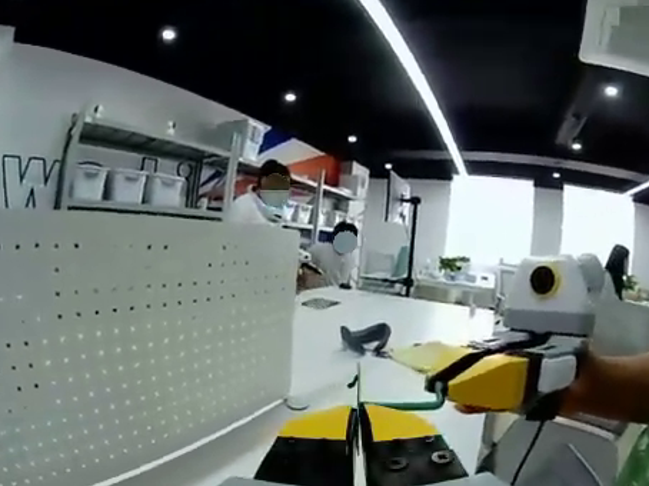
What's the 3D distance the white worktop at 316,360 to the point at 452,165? My estimate is 5.47 m.
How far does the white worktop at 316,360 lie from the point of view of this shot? It's roughly 0.84 m from the lens.
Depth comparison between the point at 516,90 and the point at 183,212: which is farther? The point at 516,90 lies farther out.
